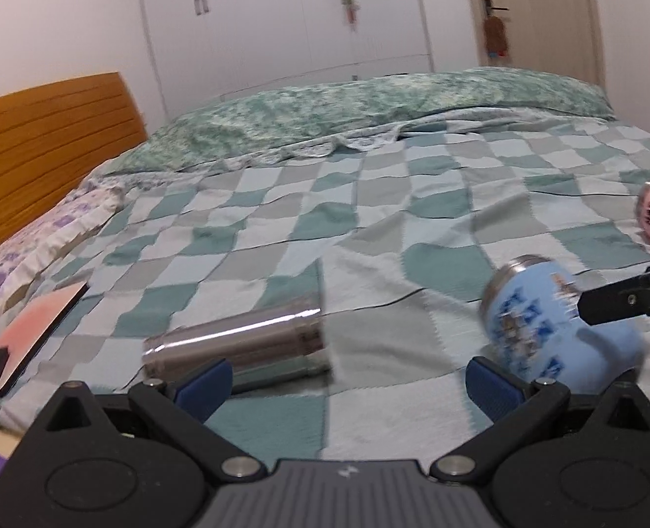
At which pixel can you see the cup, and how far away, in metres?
(556,325), 0.174 metres

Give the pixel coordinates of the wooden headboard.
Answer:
(42, 153)

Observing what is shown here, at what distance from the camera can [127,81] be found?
1733mm

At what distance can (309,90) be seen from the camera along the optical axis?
1129 millimetres

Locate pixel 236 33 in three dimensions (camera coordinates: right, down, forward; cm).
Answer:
(-55.5, -138.8, 185.9)

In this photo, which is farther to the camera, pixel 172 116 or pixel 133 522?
pixel 172 116

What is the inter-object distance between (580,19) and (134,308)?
8.722 feet

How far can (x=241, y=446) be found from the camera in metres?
0.23

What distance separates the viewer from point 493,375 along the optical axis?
4.42 inches

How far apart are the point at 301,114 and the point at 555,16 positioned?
1872 millimetres

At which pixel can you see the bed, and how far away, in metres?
(401,217), 0.483 metres

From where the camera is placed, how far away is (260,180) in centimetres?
83.0

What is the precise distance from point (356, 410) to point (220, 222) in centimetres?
49.7

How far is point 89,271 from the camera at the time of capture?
0.60 metres

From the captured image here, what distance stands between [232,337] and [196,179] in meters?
0.71

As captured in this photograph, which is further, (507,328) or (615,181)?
(615,181)

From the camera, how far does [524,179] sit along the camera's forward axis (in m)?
0.51

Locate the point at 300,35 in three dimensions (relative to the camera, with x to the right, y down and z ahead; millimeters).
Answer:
(-165, -1327, 1841)

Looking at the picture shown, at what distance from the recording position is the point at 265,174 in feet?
2.80

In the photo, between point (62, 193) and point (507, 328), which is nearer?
point (507, 328)
